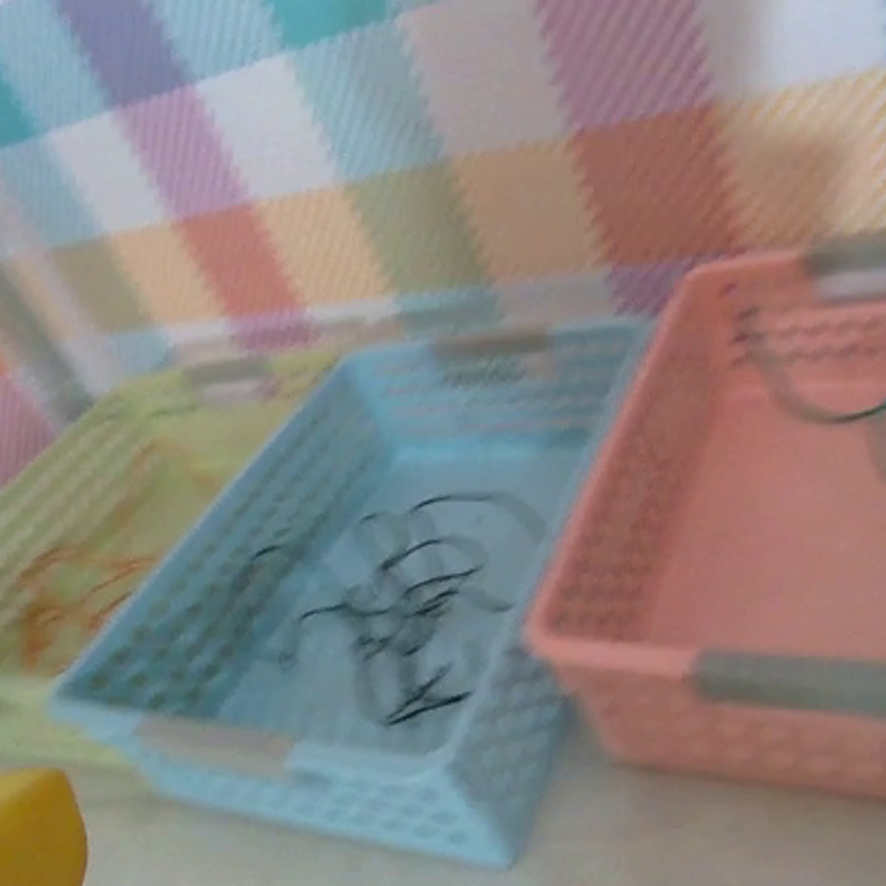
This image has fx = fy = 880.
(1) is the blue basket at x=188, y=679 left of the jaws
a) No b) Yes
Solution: b)
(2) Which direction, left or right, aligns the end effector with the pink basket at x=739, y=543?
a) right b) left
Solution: a)
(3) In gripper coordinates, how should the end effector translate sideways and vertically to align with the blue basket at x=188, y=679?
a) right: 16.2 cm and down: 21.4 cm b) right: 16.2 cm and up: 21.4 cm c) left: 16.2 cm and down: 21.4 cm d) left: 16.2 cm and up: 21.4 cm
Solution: c)
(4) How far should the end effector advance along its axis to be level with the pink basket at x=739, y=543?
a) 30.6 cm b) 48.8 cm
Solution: a)
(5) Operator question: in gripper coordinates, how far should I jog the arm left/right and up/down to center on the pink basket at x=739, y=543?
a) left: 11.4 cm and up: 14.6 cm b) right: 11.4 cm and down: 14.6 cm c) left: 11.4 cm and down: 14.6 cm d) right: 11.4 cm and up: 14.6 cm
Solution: b)
